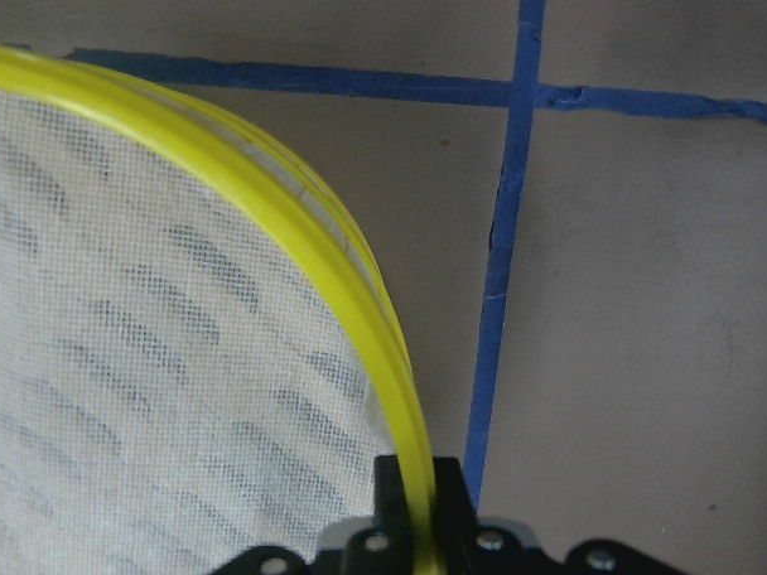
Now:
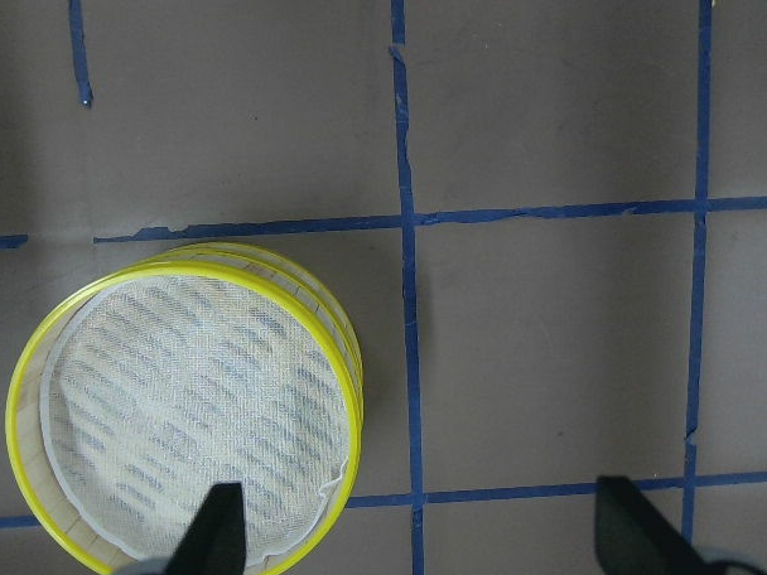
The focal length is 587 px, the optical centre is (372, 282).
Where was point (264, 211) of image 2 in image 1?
[237, 37]
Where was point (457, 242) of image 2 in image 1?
[609, 151]
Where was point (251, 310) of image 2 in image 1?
[181, 239]
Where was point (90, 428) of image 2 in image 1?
out of view
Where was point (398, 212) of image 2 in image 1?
[506, 76]
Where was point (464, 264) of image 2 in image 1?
[615, 195]
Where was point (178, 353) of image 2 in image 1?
out of view
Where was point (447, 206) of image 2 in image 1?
[604, 75]
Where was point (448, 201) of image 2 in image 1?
[608, 65]
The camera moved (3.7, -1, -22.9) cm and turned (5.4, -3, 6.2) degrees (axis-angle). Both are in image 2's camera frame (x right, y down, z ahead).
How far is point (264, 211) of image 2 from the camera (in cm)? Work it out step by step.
Same point in image 1: (237, 37)
Lens distortion: small
Corrected for the turn = (237, 37) rotated by (-5.4, 3, -6.2) degrees = (251, 115)
Shift in y = 115 - 211 = -96 px
Pixels from centre = 115 - 282 = -167 px
Depth = (focal length × move down - pixels from centre × move ahead) / shift = (587 × (-1) - (-167) × (-22.9)) / (-96) = (-587 - 3824.3) / (-96) = -4411.3 / (-96) = 46.0 cm
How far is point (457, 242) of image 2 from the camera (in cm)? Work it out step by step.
Same point in image 1: (609, 151)
Lens distortion: small
Corrected for the turn = (609, 151) rotated by (-5.4, 3, -6.2) degrees = (628, 179)
Shift in x = 628 - 457 = 171 px
Pixels from centre = 628 - 372 = 256 px
Depth = (focal length × move right - pixels from centre × move ahead) / shift = (587 × 3.7 - 256 × (-22.9)) / 171 = (2171.9 - (-5862.4)) / 171 = 8034.3 / 171 = 47.0 cm
